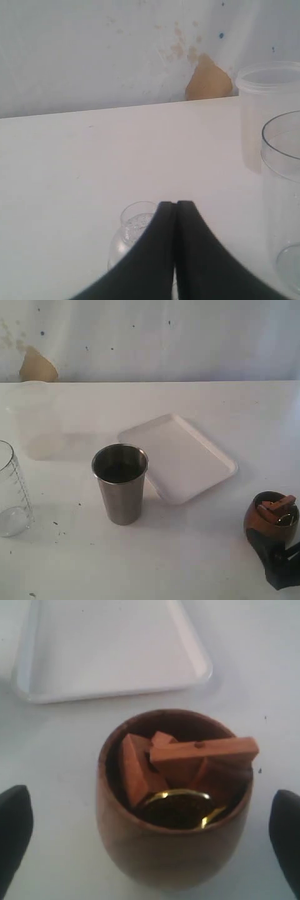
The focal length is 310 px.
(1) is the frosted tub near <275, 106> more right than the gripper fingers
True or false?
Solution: true
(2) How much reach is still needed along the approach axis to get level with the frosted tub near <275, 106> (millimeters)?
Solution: It's 271 mm.
